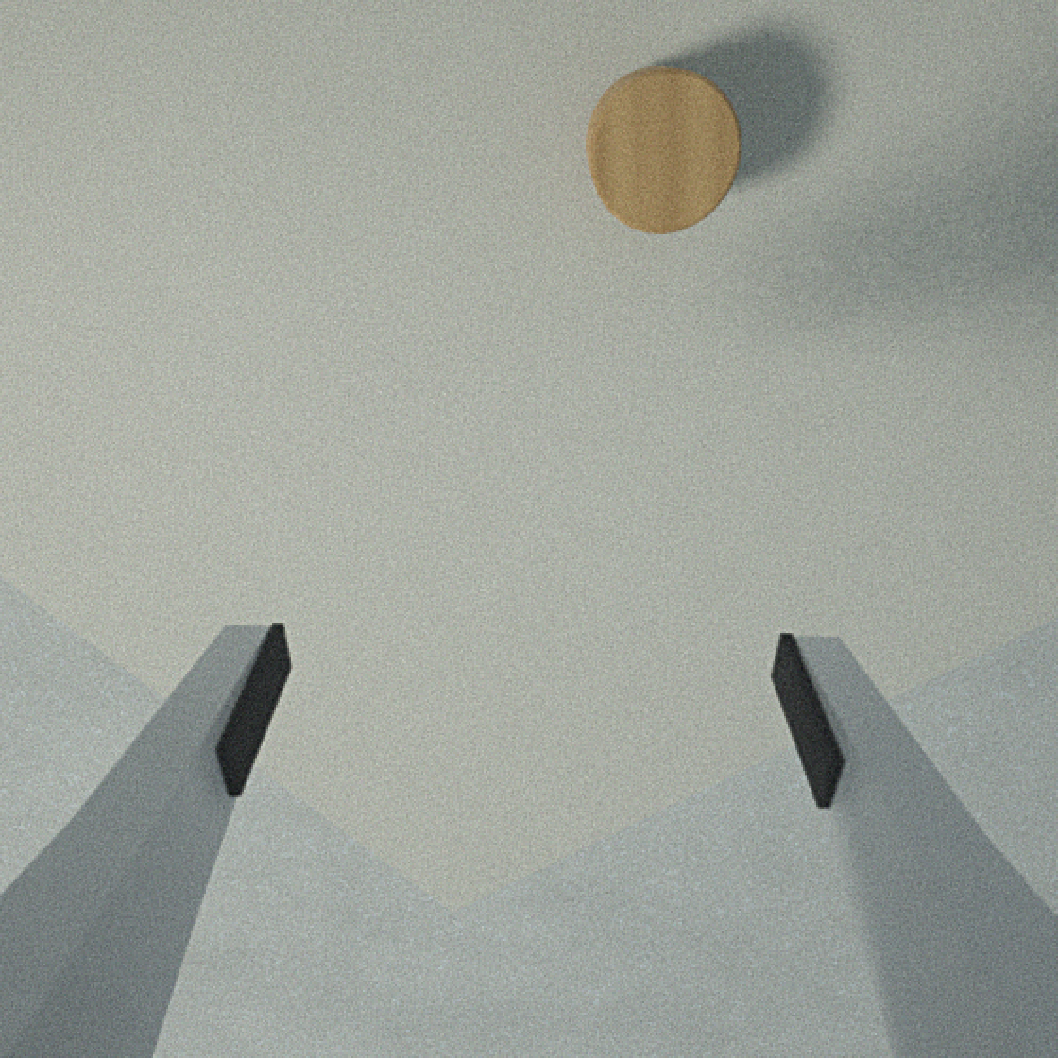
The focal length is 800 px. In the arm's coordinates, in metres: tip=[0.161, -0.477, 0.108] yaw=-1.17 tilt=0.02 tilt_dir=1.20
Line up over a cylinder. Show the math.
Cylinder: pixel (664, 148)
Going straight down, the gripper lands at: (542, 390)
Gap right in the picture ≈ 0.024 m
Gap up in the picture ≈ 0.065 m
Picture right, in the arm's axes = (cos(yaw), sin(yaw)) = (cos(-1.17), sin(-1.17)) = (0.390, -0.921)
Picture up, in the arm's axes = (-sin(yaw), cos(yaw)) = (0.921, 0.390)
Move = gap right × picture right + gap up × picture up = 0.024 × (0.390, -0.921) + 0.065 × (0.921, 0.390) = (0.069, 0.003) m
New position = tip + move = (0.161, -0.477) + (0.069, 0.003) = (0.230, -0.474) m
Length of the move = √(0.069² + 0.003²) = 0.069 m
Lined up before moving (within 0.02 m)? 0.069 ≥ 0.02, so no
